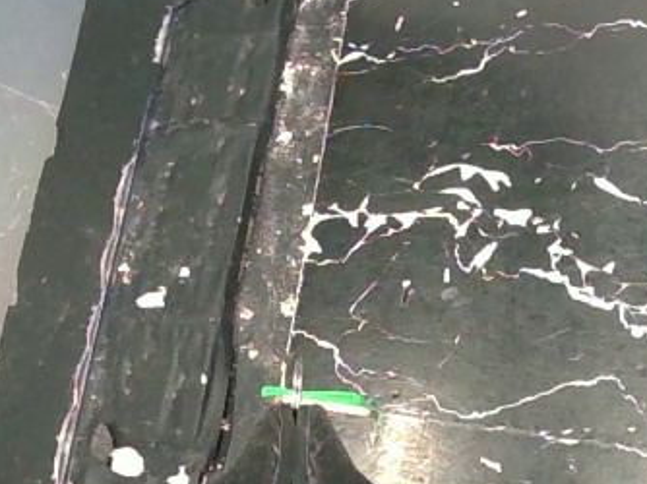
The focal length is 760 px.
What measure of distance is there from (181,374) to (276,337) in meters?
0.048

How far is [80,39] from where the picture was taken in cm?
42.3

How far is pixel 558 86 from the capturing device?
325 mm

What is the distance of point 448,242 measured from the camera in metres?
0.317

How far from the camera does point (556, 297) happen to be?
296mm

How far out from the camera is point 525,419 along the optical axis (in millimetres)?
284

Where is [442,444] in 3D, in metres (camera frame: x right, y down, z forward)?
(0.046, 0.079, 0.290)

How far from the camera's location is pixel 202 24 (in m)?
0.402

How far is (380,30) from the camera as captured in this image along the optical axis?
36.3 cm

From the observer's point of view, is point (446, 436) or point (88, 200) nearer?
point (446, 436)

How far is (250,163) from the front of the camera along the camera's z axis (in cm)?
36.3

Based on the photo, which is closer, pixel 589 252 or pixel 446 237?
pixel 589 252

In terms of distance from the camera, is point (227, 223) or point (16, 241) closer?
point (227, 223)

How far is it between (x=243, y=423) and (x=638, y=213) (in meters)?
0.182

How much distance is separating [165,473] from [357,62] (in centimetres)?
20.6

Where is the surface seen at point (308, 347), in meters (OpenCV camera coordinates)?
(-0.006, 0.045, 0.321)

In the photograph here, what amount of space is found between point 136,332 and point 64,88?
0.148m

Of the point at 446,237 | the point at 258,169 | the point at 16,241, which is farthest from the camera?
the point at 16,241

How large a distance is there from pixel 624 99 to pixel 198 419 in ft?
0.730

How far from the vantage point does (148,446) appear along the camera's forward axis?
0.333m

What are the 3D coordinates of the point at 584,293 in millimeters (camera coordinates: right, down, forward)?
(100, 20, 293)

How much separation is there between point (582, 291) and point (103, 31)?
0.284m

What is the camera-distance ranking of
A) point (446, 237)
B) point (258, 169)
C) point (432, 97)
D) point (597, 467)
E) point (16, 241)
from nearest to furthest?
point (597, 467) → point (446, 237) → point (432, 97) → point (258, 169) → point (16, 241)
